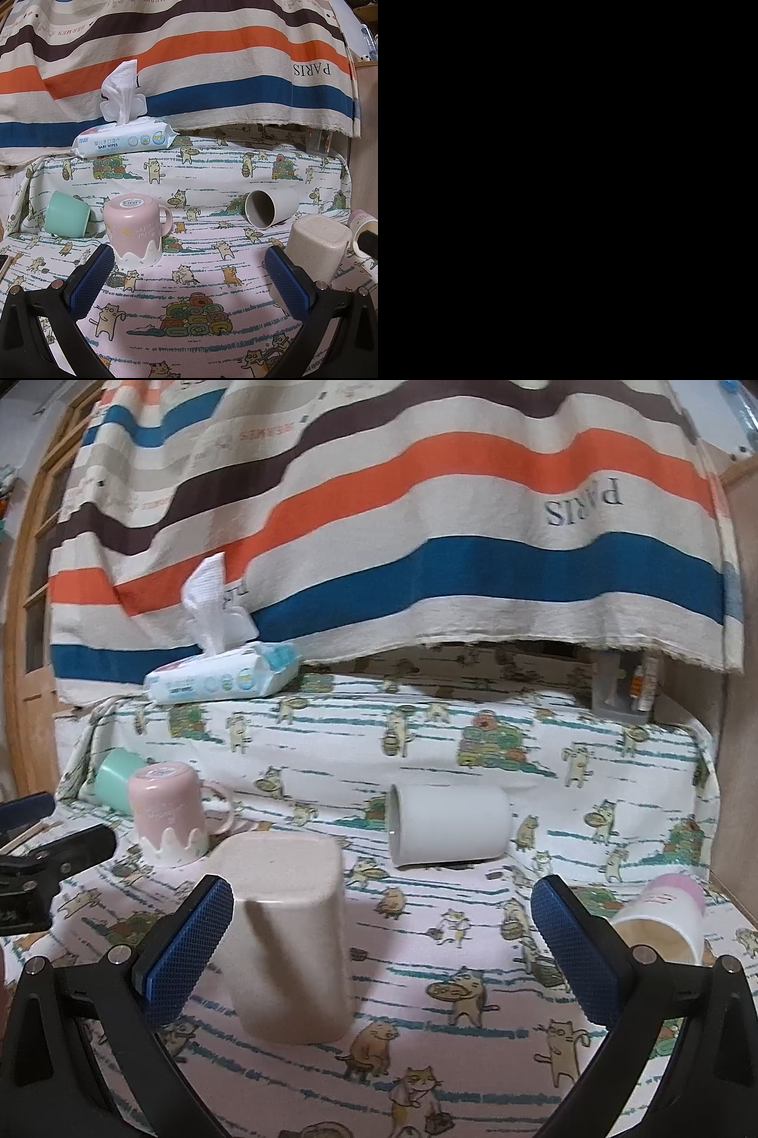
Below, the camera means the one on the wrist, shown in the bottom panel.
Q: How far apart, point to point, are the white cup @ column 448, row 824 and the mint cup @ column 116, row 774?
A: 44.3 centimetres.
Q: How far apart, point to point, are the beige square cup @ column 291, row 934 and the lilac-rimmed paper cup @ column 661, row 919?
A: 18.5 centimetres.
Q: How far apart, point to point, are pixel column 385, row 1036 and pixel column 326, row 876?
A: 10.5 centimetres.
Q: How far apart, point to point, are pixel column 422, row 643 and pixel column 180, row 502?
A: 42.3 centimetres.
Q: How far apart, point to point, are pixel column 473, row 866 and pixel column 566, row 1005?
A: 18.3 centimetres.
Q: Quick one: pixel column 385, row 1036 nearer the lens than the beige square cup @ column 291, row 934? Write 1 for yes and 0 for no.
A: 0
